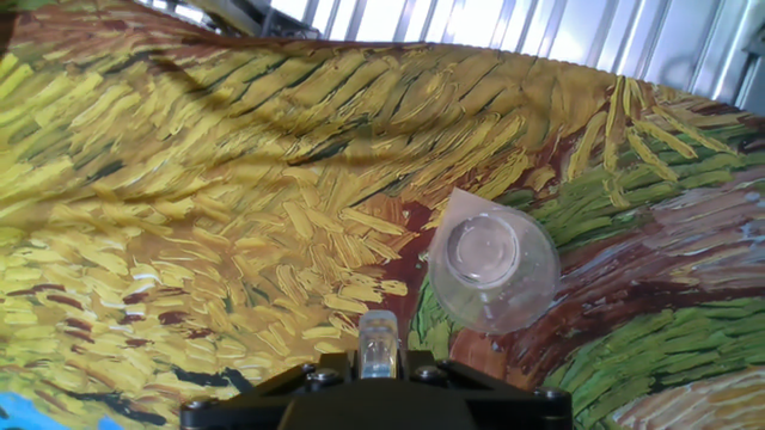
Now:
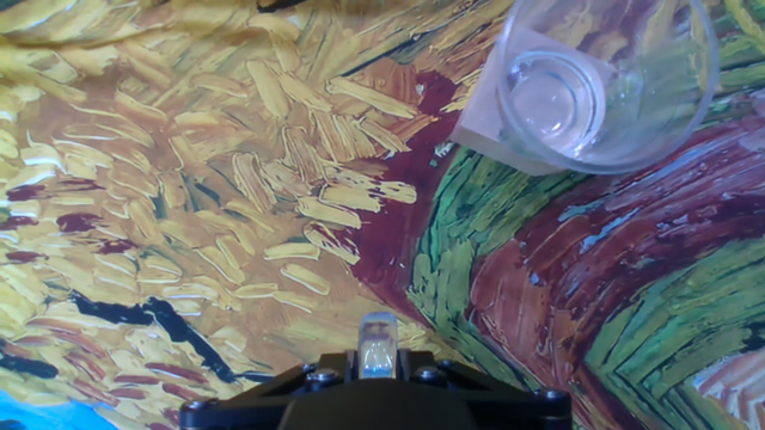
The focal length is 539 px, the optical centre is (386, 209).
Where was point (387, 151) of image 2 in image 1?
[385, 258]
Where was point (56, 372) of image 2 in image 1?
[165, 420]
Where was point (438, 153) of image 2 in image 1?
[421, 259]
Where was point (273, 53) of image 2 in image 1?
[300, 195]
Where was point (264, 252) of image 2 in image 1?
[302, 333]
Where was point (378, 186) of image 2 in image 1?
[379, 284]
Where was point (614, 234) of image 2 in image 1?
[551, 313]
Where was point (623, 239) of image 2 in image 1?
[557, 316]
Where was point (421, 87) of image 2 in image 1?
[406, 213]
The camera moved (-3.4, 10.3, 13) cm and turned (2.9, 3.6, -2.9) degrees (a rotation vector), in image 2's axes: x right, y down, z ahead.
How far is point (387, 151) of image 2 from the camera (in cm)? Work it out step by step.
Match in image 1: (385, 258)
Lens distortion: small
Without the rotation = (385, 258) rotated by (-2.9, -3.6, 2.9) degrees = (348, 285)
Shift in y = 285 - 151 = 134 px
Pixels from centre = 285 - 209 = 76 px
Depth = (focal length * move down - pixels from centre * move ahead) / shift = (539 * 10.3 - 76 * 13) / 134 = (5551.7 - 988) / 134 = 4563.7 / 134 = 34.1 cm
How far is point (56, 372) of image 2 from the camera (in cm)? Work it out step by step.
Match in image 1: (165, 420)
Lens distortion: small
Without the rotation = (165, 420) rotated by (-2.9, -3.6, 2.9) degrees = (107, 446)
Shift in y = 446 - 372 = 74 px
Pixels from centre = 446 - 209 = 237 px
Depth = (focal length * move down - pixels from centre * move ahead) / shift = (539 * 10.3 - 237 * 13) / 74 = (5551.7 - 3081) / 74 = 2470.7 / 74 = 33.4 cm
